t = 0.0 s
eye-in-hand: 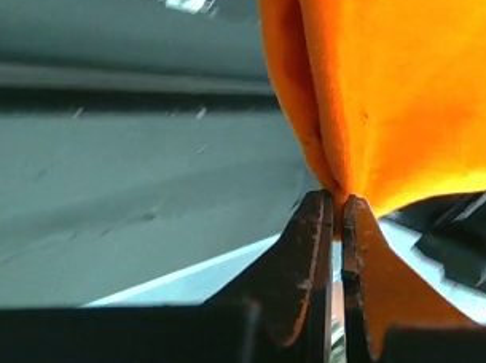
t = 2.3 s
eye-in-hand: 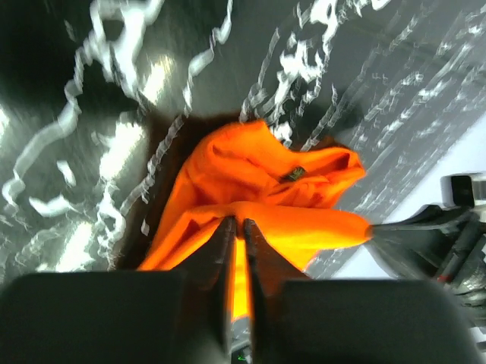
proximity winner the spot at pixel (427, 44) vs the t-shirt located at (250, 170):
the t-shirt located at (250, 170)
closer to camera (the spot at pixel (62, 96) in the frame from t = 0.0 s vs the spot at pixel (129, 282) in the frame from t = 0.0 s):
the spot at pixel (62, 96) in the frame from t = 0.0 s
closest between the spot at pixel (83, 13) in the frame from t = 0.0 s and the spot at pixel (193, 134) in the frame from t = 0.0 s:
the spot at pixel (83, 13) in the frame from t = 0.0 s
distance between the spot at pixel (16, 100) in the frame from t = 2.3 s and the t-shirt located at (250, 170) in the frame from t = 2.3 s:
5in
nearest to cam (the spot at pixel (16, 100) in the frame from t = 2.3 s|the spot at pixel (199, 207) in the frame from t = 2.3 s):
the spot at pixel (16, 100) in the frame from t = 2.3 s
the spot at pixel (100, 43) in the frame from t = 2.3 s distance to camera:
4in
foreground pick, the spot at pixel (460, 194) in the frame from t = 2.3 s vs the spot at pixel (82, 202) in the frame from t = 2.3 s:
the spot at pixel (82, 202) in the frame from t = 2.3 s
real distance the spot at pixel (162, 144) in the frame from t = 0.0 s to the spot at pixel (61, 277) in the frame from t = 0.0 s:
3in
